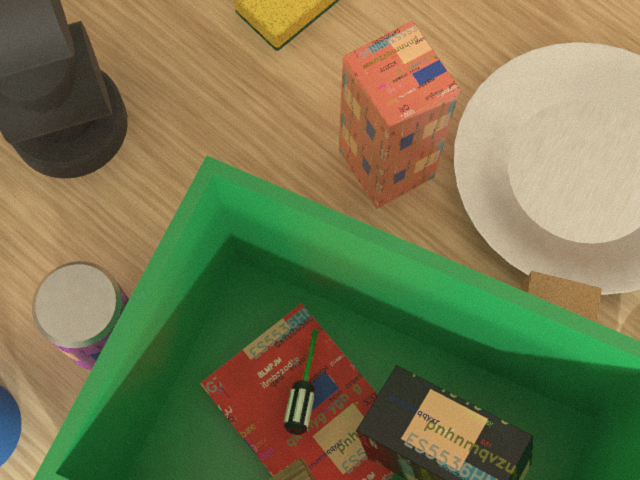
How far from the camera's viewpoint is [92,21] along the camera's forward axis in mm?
1017

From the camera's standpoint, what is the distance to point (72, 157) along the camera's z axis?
3.055 ft

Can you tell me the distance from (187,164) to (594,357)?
44.0cm

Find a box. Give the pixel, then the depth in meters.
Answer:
(440, 435), 0.771 meters

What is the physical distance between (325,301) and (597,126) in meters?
0.323

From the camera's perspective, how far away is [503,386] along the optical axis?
89.5 centimetres

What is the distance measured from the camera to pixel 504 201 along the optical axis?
946mm

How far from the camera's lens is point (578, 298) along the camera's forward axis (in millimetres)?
834

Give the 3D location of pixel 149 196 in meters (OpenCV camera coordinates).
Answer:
(-0.165, -0.042, 0.956)

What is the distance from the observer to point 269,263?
2.922 feet

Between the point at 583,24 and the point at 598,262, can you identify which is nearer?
the point at 598,262

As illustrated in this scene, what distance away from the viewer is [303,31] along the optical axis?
3.323 feet

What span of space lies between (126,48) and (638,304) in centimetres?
56.4

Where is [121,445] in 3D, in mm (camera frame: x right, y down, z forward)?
(-162, 167, 802)

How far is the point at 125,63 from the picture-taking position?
100.1cm

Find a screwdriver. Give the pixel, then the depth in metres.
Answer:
[302, 395], 0.849 metres

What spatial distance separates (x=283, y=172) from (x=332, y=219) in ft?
0.845

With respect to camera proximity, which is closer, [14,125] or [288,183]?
[14,125]

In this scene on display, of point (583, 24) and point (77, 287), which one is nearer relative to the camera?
point (77, 287)
